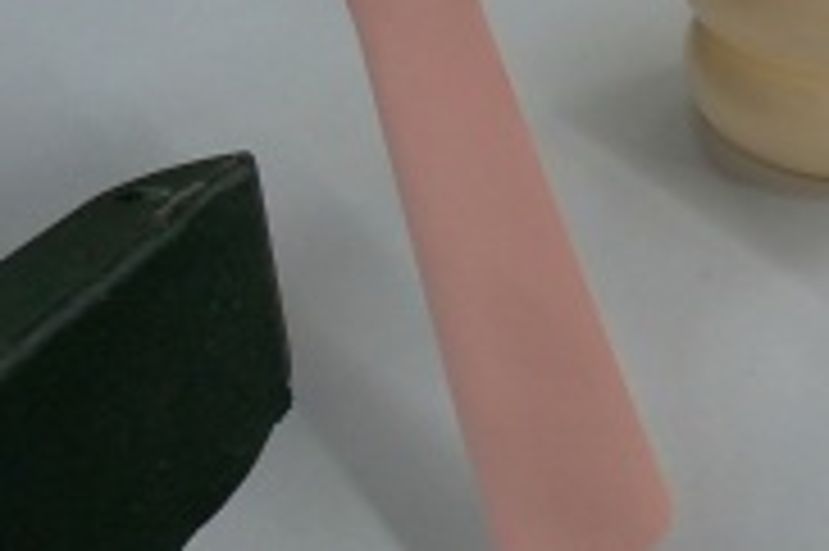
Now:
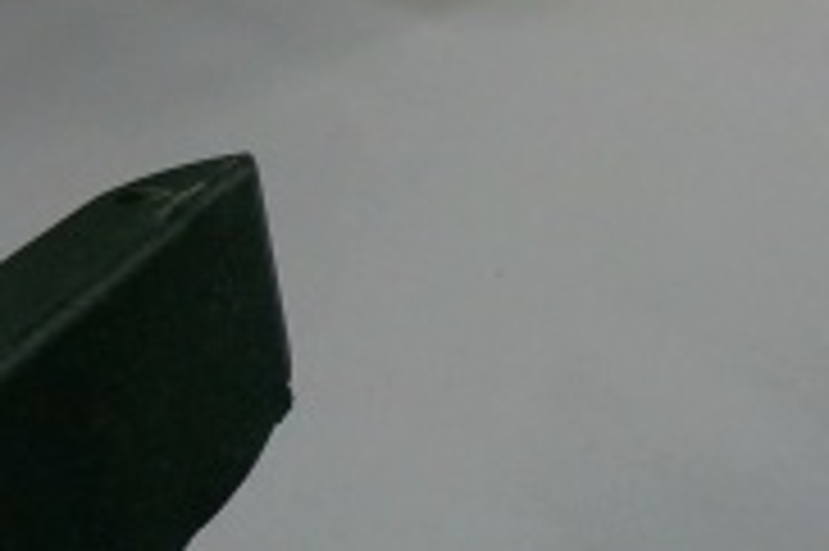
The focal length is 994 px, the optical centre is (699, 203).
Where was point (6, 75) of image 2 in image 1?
hidden
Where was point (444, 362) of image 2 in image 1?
out of view
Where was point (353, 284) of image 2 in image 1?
out of view
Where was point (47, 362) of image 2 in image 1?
on the gripper
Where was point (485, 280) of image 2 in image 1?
out of view
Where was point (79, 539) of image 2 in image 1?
on the gripper
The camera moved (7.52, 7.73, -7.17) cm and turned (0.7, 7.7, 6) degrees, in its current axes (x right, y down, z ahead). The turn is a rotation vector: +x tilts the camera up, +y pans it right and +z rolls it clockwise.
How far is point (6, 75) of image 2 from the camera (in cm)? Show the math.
Same point in image 1: hidden, so can't triangulate
Depth ≈ 31.1 cm
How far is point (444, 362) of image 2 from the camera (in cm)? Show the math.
Same point in image 1: out of view, so can't triangulate
Depth ≈ 20.0 cm
